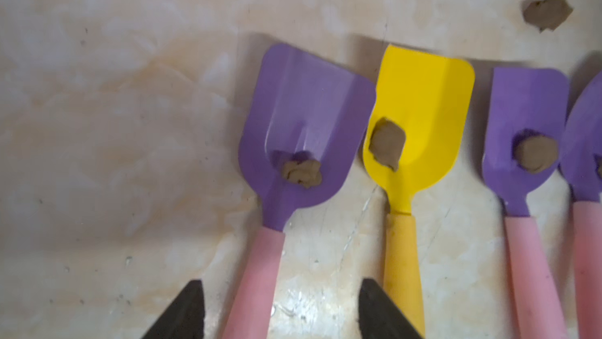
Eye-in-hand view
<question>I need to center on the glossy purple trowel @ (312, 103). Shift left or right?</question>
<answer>right</answer>
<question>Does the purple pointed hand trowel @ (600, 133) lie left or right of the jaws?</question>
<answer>right</answer>
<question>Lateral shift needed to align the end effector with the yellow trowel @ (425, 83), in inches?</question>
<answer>right 3.9</answer>
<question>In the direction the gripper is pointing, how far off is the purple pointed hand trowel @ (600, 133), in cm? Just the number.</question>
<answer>13.8</answer>
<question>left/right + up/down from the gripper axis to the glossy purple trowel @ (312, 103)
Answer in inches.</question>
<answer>right 0.8 / up 1.2</answer>
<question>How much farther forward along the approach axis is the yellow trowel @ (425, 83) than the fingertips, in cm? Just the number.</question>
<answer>12.0</answer>
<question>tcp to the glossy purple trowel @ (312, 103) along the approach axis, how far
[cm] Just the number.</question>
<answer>10.1</answer>
